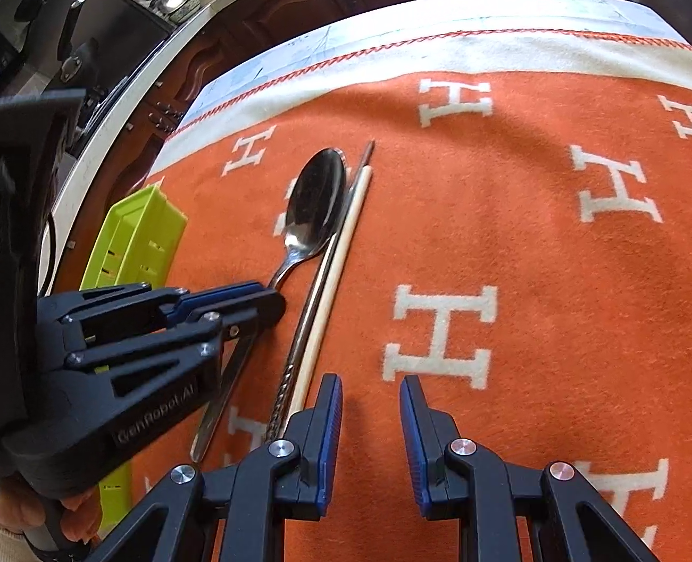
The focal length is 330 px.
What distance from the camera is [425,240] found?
5.67 inches

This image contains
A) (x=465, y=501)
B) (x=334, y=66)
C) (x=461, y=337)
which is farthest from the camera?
(x=334, y=66)

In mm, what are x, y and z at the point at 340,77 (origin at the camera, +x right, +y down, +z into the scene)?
(-7, -165, 229)

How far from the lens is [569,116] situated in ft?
0.423

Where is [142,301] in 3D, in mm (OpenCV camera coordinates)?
(-102, 8, 141)

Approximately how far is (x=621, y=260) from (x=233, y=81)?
457 mm

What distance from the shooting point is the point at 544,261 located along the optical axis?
0.116 meters

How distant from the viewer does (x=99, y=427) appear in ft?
0.216

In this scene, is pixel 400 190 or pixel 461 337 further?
pixel 400 190

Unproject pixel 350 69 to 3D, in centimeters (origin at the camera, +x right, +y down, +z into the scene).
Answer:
(0.0, -17.4, 22.9)

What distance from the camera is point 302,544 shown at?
0.116m

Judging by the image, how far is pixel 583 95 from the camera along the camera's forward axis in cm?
12.9

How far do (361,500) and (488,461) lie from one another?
2.89 inches

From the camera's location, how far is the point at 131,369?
0.094m

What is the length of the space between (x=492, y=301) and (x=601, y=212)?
0.221 feet

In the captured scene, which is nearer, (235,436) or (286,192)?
(235,436)

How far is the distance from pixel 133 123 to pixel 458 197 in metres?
0.576

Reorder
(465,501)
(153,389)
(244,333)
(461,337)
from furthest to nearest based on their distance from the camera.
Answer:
(244,333), (461,337), (153,389), (465,501)

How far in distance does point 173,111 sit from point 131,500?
2.087ft

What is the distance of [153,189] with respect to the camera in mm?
221

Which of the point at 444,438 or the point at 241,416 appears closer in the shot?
the point at 444,438

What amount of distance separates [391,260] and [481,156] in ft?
0.239

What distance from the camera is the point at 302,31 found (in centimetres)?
67.4
